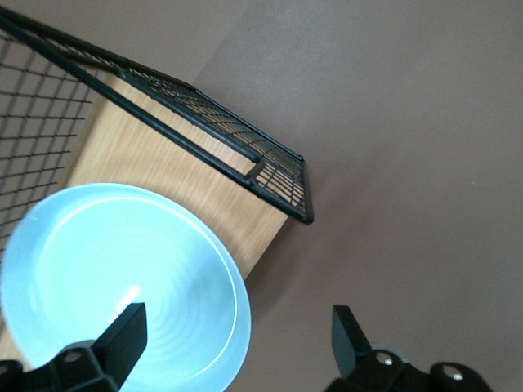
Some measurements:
**Question:** I'm trying to aim at the pale-blue plate at [99, 248] — tell me the sideways and up/down shift.
**Answer:** left: 10.7 centimetres, up: 1.5 centimetres

**Question:** Determine the axial distance between the fingertips and the pale-blue plate at [99, 248].
**Answer:** 6.6 centimetres

